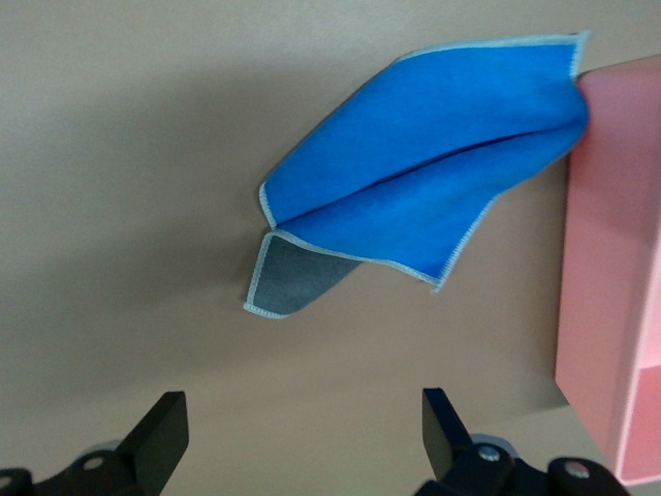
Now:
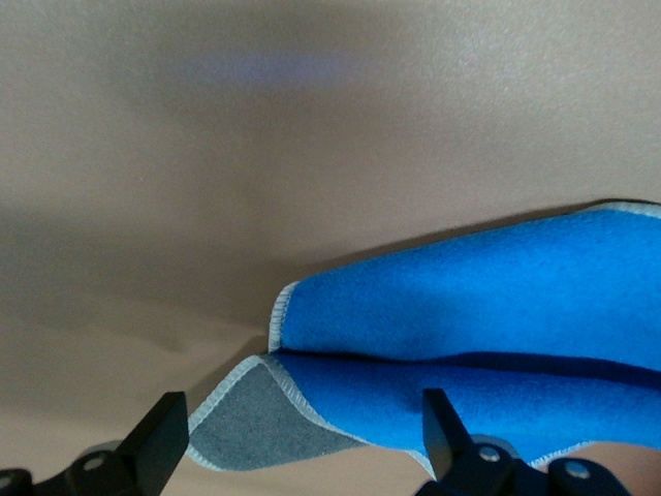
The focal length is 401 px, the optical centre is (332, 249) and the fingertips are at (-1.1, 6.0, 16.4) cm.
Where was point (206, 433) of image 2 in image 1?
[261, 294]
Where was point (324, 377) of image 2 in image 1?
[309, 226]
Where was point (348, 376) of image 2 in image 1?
[320, 220]
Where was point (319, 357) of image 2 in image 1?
[300, 217]
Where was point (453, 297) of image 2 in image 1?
[345, 145]
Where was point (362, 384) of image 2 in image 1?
[330, 221]
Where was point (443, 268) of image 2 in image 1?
[329, 131]
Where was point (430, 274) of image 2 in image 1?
[325, 139]
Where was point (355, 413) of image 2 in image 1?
[336, 238]
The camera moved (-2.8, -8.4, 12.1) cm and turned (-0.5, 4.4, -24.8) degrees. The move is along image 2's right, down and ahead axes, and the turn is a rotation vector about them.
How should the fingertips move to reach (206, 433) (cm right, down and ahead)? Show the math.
In image 1: (261, 294)
Lens distortion: small
With the camera's turn undone = (261, 294) rotated by (0.5, -4.4, 24.8) degrees = (218, 250)
Parallax in y = 250 - 433 = -183 px
Pixels from centre = 250 - 249 = 1 px
Depth = (focal length * move down - pixels from centre * move ahead) / parallax = (401 * (-8.4) - 1 * 12.1) / (-183) = (-3368.4 - 12.1) / (-183) = -3380.5 / (-183) = 18.5 cm
Right of the camera = (x - centre x) * depth / focal length = (206 - 332) * 18.5 / 401 = -5.8 cm
Down from the camera = (y - centre y) * depth / focal length = (433 - 249) * 18.5 / 401 = 8.5 cm
From the fingertips = (right, down, depth) - fingertips = (-5.8, 8.5, 18.5) - (-1.1, 6.0, 16.4) = (-4.7, 2.5, 2.1) cm
Between the fingers? no
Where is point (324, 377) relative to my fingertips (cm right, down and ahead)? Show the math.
In image 1: (309, 226)
Lens distortion: small
With the camera's turn undone = (309, 226) rotated by (0.5, -4.4, 24.8) degrees = (291, 208)
Parallax in y = 208 - 377 = -169 px
Pixels from centre = 208 - 249 = -41 px
Depth = (focal length * move down - pixels from centre * move ahead) / parallax = (401 * (-8.4) - (-41) * 12.1) / (-169) = (-3368.4 - (-496.1)) / (-169) = -2872.3 / (-169) = 17.0 cm
Right of the camera = (x - centre x) * depth / focal length = (324 - 332) * 17.0 / 401 = -0.3 cm
Down from the camera = (y - centre y) * depth / focal length = (377 - 249) * 17.0 / 401 = 5.4 cm
From the fingertips = (right, down, depth) - fingertips = (-0.3, 5.4, 17.0) - (-1.1, 6.0, 16.4) = (0.8, -0.6, 0.6) cm
Between the fingers? maybe
